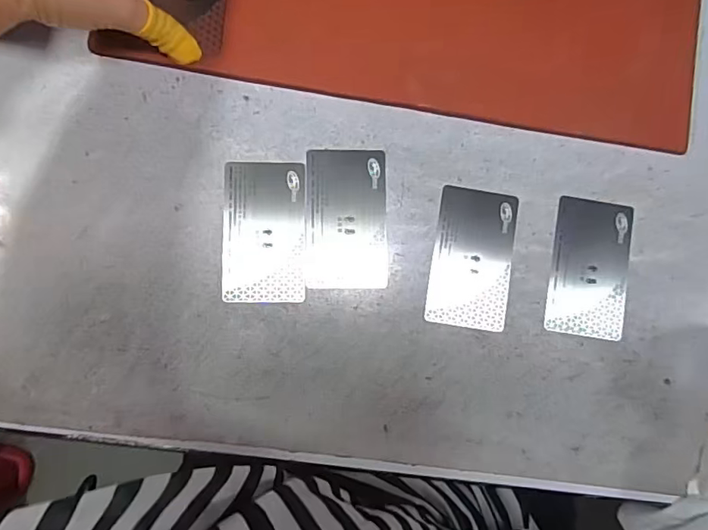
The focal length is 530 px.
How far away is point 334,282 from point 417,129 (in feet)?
0.371

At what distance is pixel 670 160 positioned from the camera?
0.353 meters

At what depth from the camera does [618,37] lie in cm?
36.1

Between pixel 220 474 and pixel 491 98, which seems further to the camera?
pixel 491 98

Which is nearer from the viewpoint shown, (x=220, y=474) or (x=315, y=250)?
(x=220, y=474)

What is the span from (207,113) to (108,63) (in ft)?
0.231

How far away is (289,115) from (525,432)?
0.820 ft

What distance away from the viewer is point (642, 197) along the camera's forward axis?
349 millimetres

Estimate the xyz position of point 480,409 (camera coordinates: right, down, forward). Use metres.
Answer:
(0.079, 0.090, 0.332)

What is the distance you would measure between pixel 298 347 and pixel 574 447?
18.3 cm

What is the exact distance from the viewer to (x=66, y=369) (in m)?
0.320

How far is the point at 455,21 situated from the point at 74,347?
32.0 centimetres

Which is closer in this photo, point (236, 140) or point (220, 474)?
point (220, 474)

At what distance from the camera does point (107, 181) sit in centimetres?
33.2

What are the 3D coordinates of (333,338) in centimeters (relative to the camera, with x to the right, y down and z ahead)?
(-1.2, 4.6, 33.1)

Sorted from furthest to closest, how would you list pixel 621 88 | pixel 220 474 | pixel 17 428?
pixel 621 88 → pixel 17 428 → pixel 220 474

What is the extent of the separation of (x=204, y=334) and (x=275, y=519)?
12.8 cm

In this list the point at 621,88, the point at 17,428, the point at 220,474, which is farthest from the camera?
the point at 621,88

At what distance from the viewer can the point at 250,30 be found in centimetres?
33.9

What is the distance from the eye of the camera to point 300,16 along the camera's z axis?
0.345m

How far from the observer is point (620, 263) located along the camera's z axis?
1.133ft

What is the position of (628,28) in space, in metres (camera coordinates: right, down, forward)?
(0.186, -0.161, 0.362)

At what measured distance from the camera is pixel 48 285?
1.062 feet
